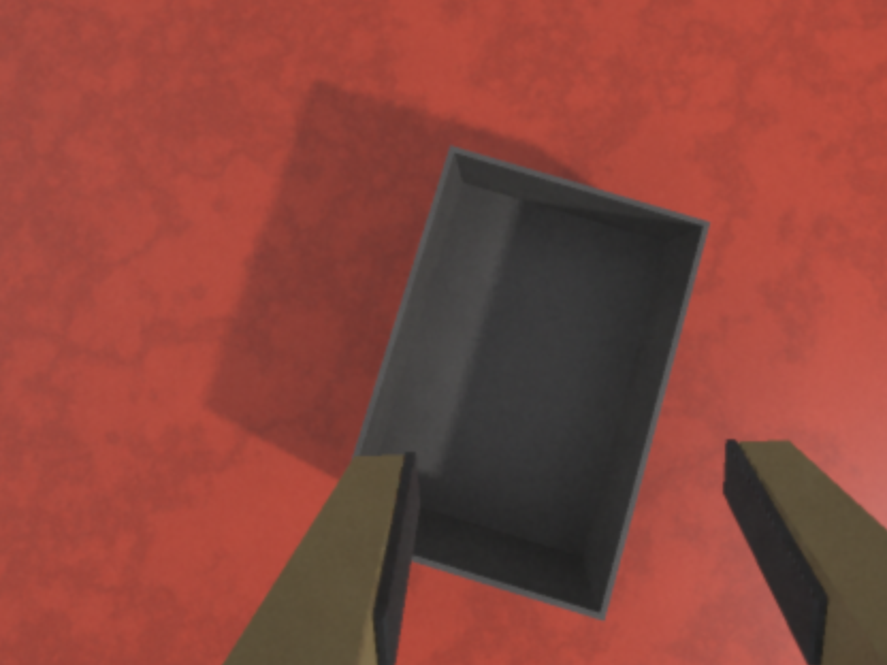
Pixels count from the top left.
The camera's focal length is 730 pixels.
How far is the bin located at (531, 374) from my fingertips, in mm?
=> Around 347 millimeters, I'd say.
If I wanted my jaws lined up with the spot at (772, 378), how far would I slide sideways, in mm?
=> Maybe 166 millimeters right.
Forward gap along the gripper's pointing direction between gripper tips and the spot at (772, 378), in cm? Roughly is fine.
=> About 32 centimeters.
